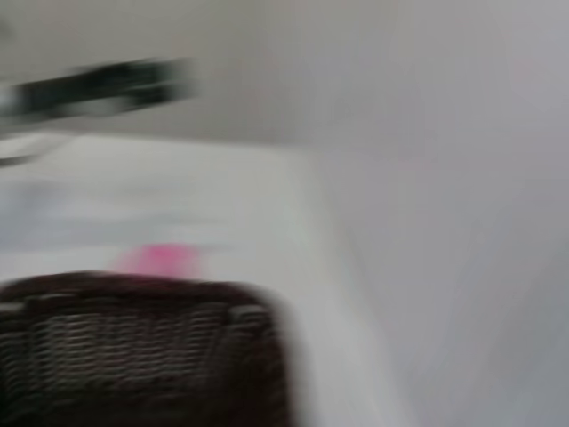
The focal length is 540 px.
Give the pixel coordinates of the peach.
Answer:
(158, 260)

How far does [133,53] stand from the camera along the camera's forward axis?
0.901 meters

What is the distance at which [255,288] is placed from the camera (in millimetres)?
597
